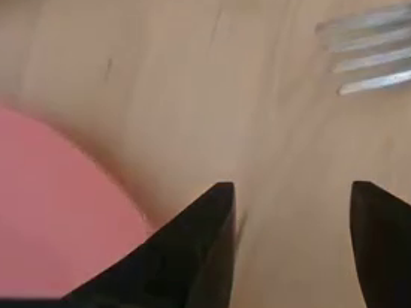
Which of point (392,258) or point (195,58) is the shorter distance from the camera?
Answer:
point (392,258)
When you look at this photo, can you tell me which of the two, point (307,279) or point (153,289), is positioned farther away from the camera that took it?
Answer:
point (307,279)
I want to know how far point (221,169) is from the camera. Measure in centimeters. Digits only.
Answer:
16.9
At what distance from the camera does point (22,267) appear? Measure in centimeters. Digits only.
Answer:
18.9
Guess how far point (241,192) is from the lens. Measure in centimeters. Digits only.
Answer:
16.6
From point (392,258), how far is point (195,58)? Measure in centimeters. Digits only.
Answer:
11.5
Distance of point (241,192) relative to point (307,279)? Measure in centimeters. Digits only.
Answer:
3.5
